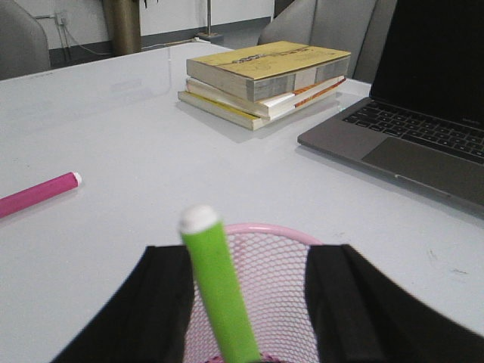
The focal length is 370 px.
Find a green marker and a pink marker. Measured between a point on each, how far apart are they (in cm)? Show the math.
Green marker: at (202, 232), depth: about 10.7 cm
Pink marker: at (48, 189), depth: about 33.8 cm
Offset across the image: about 16.2 cm
Depth offset = 33.8 - 10.7 = 23.1 cm
Total distance = sqrt(offset across the image^2 + depth offset^2) = sqrt(16.2^2 + 23.1^2) = 28.2 cm
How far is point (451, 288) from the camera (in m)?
0.28
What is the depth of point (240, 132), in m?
0.48
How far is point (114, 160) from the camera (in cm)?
41.1
